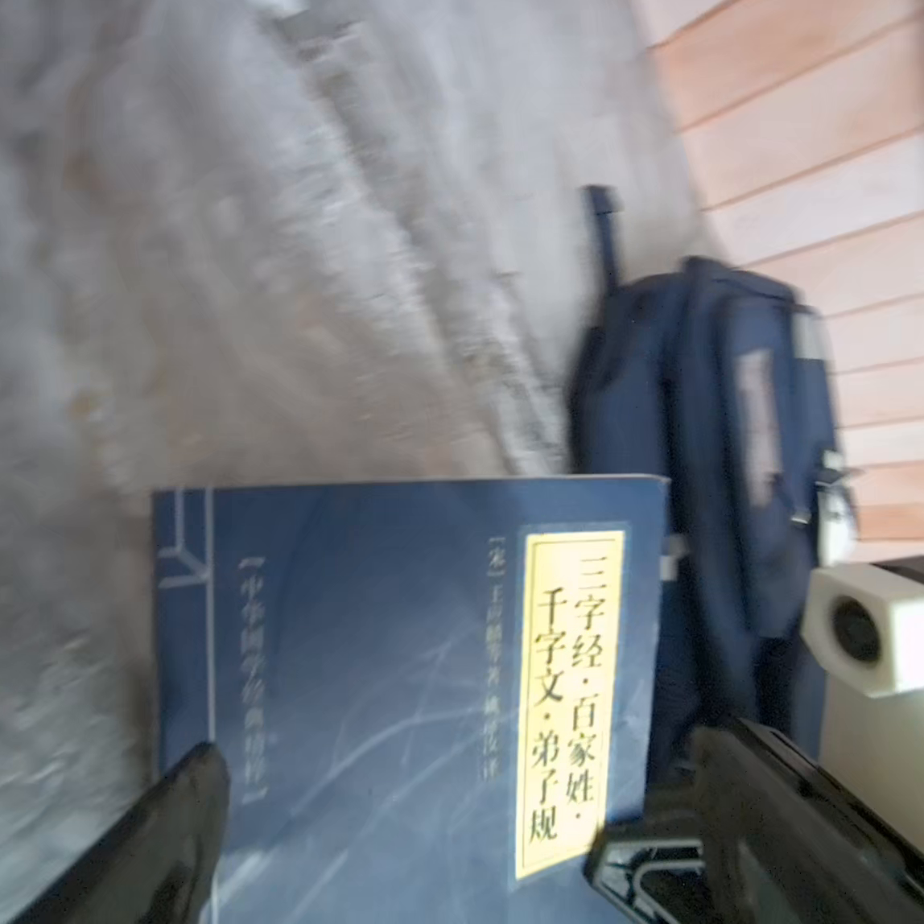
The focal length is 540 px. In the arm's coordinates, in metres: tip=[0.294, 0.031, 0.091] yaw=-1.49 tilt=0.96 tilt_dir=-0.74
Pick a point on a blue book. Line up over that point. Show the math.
Blue book: at (409, 637)
Spot straight below the gripper: (344, 722)
Offset right in the picture ≈ 0.012 m
Offset up in the picture ≈ 0.016 m
Picture right, in the arm's axes = (cos(yaw), sin(yaw)) = (cos(-1.49), sin(-1.49)) = (0.081, -0.997)
Picture up, in the arm's axes = (-sin(yaw), cos(yaw)) = (0.997, 0.081)
Move = offset right × picture right + offset up × picture up = 0.012 × (0.081, -0.997) + 0.016 × (0.997, 0.081) = (0.017, -0.011) m
Target = tip + move = (0.294, 0.031) + (0.017, -0.011) = (0.311, 0.020) m
Length of the move = √(0.017² + (-0.011)²) = 0.02025 m
Lined up to begin with (within 0.02 m)? 0.02025 ≥ 0.02, so no
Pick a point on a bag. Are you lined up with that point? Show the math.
Bag: at (699, 402)
Spot straight below the gripper: (344, 722)
Offset right in the picture ≈ 0.198 m
Offset up in the picture ≈ 0.095 m
Picture right, in the arm's axes = (cos(yaw), sin(yaw)) = (cos(-1.49), sin(-1.49)) = (0.081, -0.997)
Picture up, in the arm's axes = (-sin(yaw), cos(yaw)) = (0.997, 0.081)
Move = offset right × picture right + offset up × picture up = 0.198 × (0.081, -0.997) + 0.095 × (0.997, 0.081) = (0.111, -0.190) m
Target = tip + move = (0.294, 0.031) + (0.111, -0.190) = (0.405, -0.159) m
Length of the move = √(0.111² + (-0.190)²) = 0.220 m
Lined up (within 0.02 m)? 0.220 ≥ 0.02, so no
